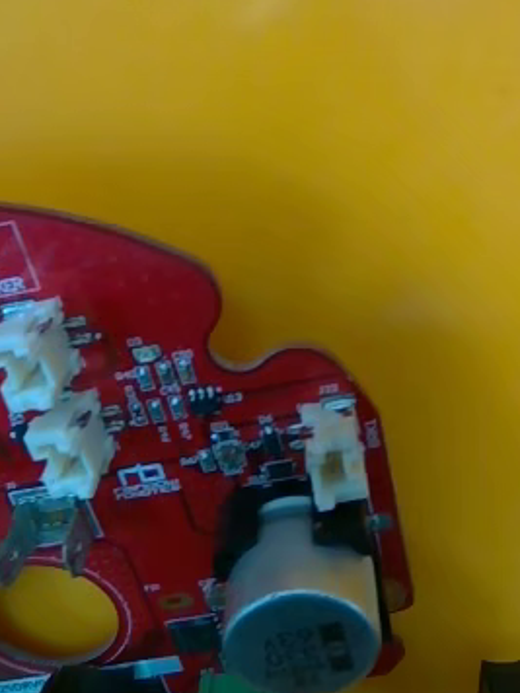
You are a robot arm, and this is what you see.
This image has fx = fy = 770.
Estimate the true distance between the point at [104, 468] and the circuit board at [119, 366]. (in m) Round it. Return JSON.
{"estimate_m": 0.01}
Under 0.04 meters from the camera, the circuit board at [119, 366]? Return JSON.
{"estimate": false}
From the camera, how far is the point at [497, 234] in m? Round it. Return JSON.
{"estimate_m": 0.08}
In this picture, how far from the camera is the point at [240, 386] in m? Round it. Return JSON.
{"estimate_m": 0.08}
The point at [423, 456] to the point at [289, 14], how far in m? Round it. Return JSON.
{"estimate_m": 0.05}
